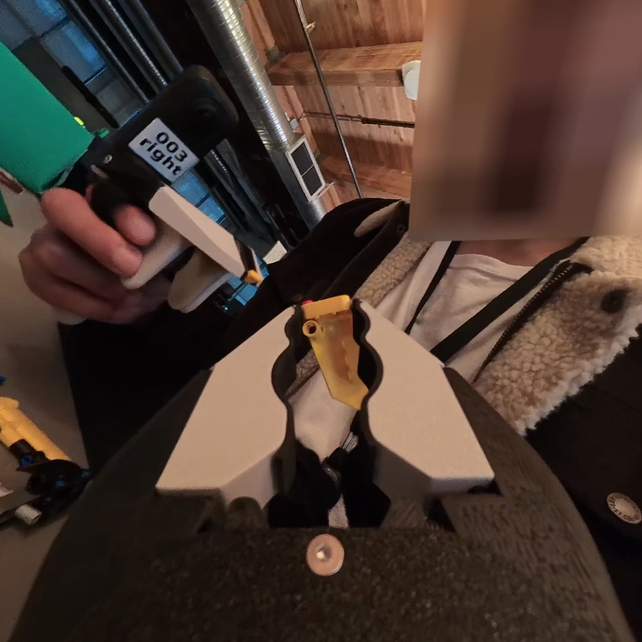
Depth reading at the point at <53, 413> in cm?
22.4 cm.
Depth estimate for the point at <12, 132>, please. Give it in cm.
96.9 cm.
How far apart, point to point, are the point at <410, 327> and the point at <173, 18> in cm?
546.0 cm.
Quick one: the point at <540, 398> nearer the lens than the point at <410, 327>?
Yes.
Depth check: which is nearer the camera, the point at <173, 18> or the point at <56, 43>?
The point at <173, 18>.
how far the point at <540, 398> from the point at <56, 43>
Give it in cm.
718.1 cm.
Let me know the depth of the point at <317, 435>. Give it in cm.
27.7 cm.
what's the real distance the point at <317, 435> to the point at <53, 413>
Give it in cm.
19.4 cm.
